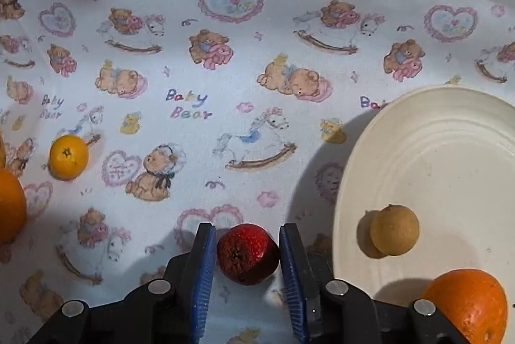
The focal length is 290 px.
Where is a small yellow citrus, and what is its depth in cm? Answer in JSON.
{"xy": [68, 156], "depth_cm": 15.2}
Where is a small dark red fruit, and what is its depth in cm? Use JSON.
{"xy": [247, 256], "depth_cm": 11.0}
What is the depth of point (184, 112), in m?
0.188
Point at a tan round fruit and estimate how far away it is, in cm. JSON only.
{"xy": [395, 230], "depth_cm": 11.1}
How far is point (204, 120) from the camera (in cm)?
18.3
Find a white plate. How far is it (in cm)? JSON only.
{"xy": [484, 130], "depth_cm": 14.4}
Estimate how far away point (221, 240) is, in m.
0.118
